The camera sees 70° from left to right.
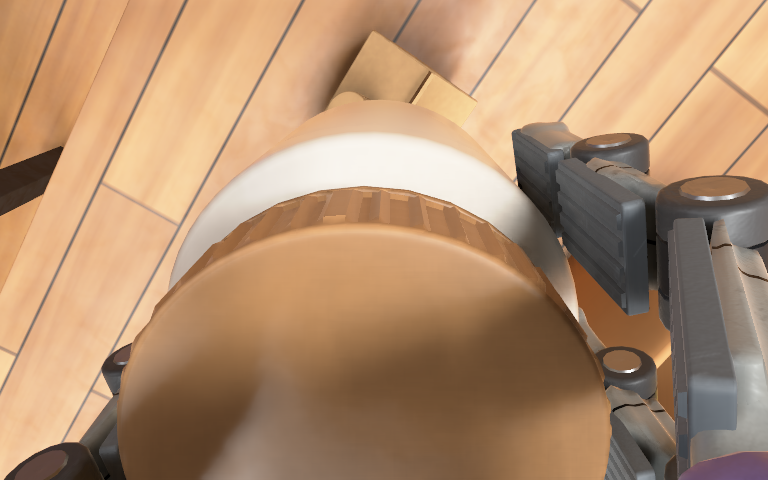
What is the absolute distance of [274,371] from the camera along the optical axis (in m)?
0.08

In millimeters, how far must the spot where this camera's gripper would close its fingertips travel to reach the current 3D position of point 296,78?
369

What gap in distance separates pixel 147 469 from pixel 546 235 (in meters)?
0.08

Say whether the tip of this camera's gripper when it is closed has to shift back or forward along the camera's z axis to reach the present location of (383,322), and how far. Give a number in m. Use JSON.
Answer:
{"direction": "back", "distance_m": 0.069}

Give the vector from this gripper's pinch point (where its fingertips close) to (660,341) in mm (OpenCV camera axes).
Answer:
(189, 50, 226)

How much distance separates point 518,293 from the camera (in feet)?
0.25

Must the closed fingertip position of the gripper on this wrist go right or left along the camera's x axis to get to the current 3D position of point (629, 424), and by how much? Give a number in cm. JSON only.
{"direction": "right", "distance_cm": 5.2}

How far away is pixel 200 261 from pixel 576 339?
57 mm

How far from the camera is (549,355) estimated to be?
3.07 inches

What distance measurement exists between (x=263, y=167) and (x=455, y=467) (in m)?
0.06

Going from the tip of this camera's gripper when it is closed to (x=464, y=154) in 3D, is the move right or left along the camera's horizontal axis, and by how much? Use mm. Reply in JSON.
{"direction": "right", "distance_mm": 17}

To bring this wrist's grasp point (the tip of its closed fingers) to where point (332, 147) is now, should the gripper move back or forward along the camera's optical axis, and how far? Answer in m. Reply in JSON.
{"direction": "back", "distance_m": 0.043}

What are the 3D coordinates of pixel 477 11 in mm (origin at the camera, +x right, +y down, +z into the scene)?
(77, -189, 453)

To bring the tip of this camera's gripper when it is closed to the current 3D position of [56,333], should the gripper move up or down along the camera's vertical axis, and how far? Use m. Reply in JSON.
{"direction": "down", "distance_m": 0.077}

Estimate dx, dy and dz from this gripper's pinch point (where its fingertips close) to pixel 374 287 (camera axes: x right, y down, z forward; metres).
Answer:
(0.000, -0.012, -0.071)

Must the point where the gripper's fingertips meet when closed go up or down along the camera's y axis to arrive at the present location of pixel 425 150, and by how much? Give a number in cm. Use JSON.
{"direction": "up", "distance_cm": 3.6}

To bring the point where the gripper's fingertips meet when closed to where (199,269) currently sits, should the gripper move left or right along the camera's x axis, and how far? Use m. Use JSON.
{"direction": "left", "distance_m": 0.025}

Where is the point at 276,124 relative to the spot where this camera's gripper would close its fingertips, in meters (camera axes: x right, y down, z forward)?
(-0.093, -0.121, 0.339)

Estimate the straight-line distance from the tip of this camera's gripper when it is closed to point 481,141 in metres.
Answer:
0.37

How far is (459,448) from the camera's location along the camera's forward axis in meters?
0.08
